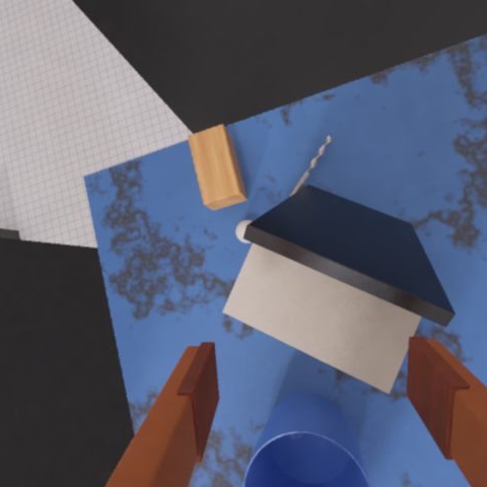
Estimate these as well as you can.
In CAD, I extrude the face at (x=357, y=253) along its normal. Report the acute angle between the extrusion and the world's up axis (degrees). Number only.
65
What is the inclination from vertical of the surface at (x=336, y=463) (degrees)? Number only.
90
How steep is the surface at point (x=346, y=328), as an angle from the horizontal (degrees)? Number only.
0
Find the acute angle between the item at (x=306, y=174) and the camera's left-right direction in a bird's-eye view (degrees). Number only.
56
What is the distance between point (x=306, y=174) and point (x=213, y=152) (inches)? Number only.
3.9
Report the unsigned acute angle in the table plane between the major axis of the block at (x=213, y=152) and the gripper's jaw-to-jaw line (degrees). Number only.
77
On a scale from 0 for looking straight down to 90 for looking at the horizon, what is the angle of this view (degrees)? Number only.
15
